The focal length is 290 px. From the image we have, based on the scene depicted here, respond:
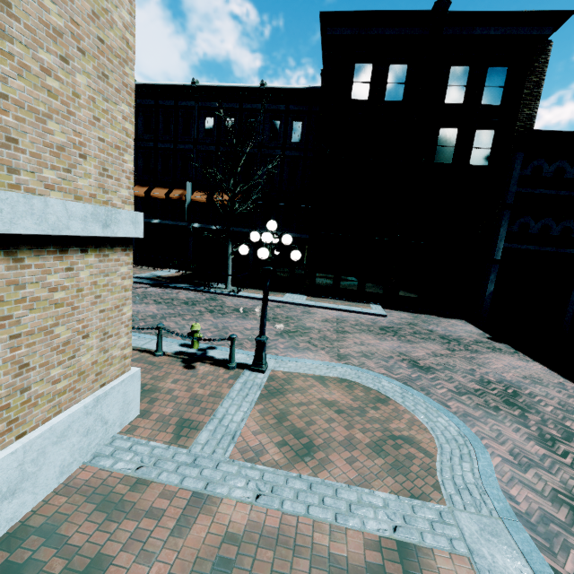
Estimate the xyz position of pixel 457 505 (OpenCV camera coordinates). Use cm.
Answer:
(233, 298, 391)

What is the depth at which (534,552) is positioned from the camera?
132 inches

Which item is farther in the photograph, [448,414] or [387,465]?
[448,414]

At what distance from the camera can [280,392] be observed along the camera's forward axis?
6340 mm

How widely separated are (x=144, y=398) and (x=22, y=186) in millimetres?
4207

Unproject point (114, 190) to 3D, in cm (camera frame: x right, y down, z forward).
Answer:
(-245, -137, 407)

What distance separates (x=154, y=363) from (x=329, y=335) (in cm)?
622

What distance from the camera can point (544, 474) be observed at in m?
4.85

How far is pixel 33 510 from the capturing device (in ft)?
10.8

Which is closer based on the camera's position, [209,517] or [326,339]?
[209,517]

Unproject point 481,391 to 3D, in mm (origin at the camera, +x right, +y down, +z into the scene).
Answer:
(5172, 2783, 7645)

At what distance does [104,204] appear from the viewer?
393 cm

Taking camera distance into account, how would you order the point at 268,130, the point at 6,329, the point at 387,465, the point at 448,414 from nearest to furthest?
the point at 6,329 → the point at 387,465 → the point at 448,414 → the point at 268,130

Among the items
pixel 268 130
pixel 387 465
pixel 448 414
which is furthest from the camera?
pixel 268 130

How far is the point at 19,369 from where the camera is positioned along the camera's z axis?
121 inches

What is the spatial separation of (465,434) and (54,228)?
7458 millimetres

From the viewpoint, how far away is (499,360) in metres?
10.1

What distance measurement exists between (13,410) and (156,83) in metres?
24.7

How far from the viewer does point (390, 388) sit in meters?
7.20

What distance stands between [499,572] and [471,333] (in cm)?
1213

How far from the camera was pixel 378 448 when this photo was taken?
192 inches

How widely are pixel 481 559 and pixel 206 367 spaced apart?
5.83 metres
